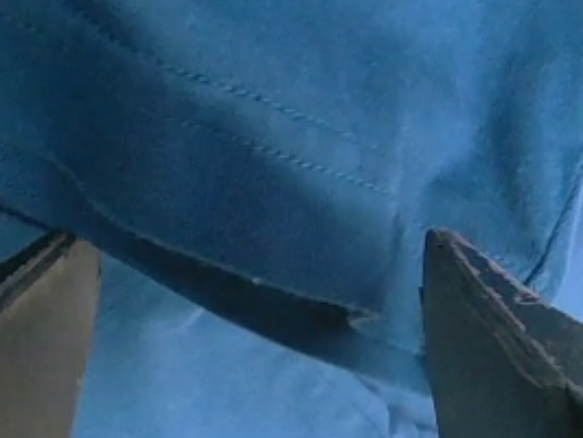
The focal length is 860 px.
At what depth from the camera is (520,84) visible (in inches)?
8.30

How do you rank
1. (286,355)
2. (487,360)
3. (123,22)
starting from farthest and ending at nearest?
(286,355) → (123,22) → (487,360)

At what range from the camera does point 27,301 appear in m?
0.110

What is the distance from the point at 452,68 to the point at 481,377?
110 millimetres

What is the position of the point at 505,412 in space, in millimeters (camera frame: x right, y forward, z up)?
(23, 94, -21)

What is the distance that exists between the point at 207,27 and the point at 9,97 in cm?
3.4

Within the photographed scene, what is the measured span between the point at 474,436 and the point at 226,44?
76 mm

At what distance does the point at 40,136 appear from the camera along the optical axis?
14.0cm

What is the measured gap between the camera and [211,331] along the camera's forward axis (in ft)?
0.747

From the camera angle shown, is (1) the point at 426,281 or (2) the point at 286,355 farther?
(2) the point at 286,355

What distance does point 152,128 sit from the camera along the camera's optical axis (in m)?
0.144

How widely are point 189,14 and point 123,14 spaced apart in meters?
0.012

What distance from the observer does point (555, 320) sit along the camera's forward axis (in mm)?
102

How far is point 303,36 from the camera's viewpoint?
0.163 m

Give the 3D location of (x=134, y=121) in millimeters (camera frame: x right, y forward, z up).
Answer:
(-26, 143, 16)

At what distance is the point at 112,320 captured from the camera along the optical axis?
0.621 ft

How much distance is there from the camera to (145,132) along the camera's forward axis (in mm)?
144

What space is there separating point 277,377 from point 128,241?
126 millimetres

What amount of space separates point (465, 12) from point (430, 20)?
0.038 ft

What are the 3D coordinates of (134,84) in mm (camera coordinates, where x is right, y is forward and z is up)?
(-26, 140, 22)

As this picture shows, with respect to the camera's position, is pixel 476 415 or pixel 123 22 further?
pixel 123 22

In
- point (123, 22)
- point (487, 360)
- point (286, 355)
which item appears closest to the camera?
point (487, 360)
